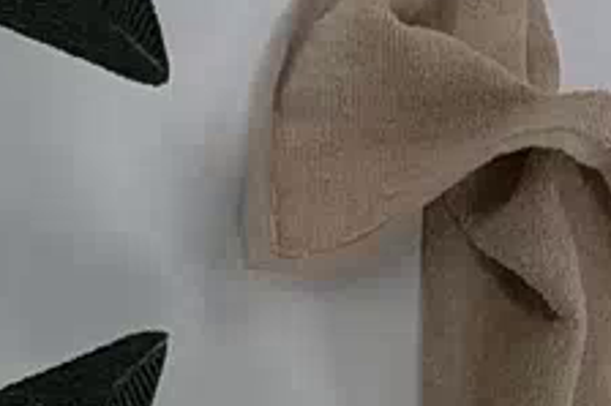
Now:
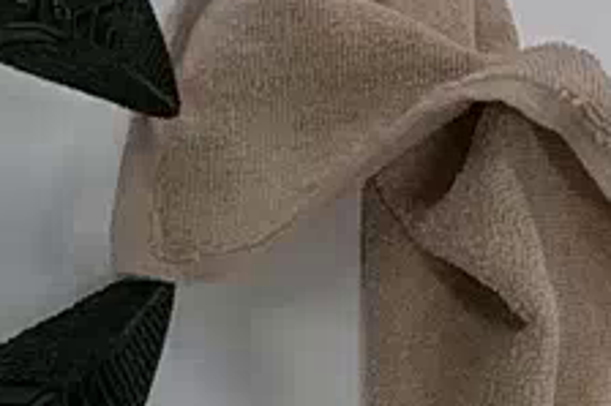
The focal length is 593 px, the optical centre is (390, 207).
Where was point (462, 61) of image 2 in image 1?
[517, 92]
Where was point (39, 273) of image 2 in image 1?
[169, 254]
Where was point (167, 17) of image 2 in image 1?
[261, 32]
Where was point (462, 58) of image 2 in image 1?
[517, 89]
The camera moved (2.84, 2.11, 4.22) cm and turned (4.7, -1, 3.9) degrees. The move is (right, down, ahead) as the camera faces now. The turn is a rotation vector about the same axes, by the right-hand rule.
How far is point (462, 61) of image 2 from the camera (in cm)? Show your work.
In image 1: (517, 92)
Lens distortion: small
Without the rotation = (517, 92) rotated by (-4.7, 1, -3.9) degrees = (520, 133)
Parallax in y = 133 - 61 = 72 px
Pixels from centre = 133 - 207 = -74 px
Depth = (focal length · move down - pixels from centre · move ahead) / parallax = (593 · 2.11 - (-74) · 4.22) / 72 = (1251.23 - (-312.28)) / 72 = 1563.51 / 72 = 21.7 cm
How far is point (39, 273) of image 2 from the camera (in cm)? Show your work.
In image 1: (169, 254)
Lens distortion: small
Without the rotation = (169, 254) rotated by (-4.7, 1, -3.9) degrees = (184, 318)
Parallax in x = 184 - 39 = 145 px
Pixels from centre = 184 - 390 = -206 px
Depth = (focal length · move right - pixels from centre · move ahead) / parallax = (593 · 2.84 - (-206) · 4.22) / 145 = (1684.12 - (-869.32)) / 145 = 2553.44 / 145 = 17.6 cm
